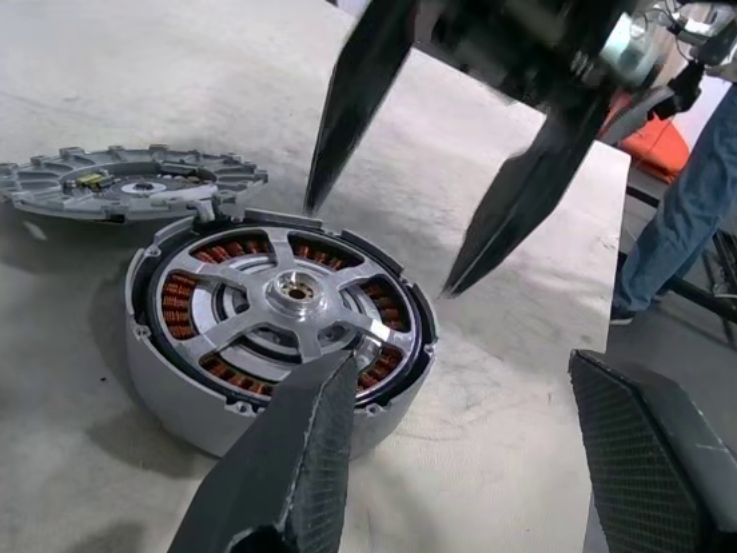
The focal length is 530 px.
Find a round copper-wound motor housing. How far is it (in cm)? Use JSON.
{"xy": [244, 299], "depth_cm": 16.0}
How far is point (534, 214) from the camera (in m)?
0.169
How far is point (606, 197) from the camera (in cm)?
43.7
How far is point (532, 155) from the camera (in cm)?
16.9
